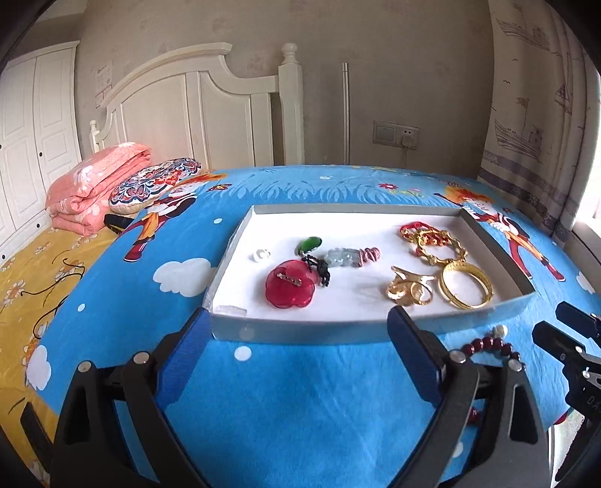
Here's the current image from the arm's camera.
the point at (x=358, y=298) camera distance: 19 cm
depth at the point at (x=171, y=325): 17 cm
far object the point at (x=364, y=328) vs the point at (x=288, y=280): The point at (x=288, y=280)
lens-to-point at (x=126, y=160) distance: 84 cm
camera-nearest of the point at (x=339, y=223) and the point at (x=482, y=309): The point at (x=482, y=309)
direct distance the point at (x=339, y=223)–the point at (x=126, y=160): 113 cm
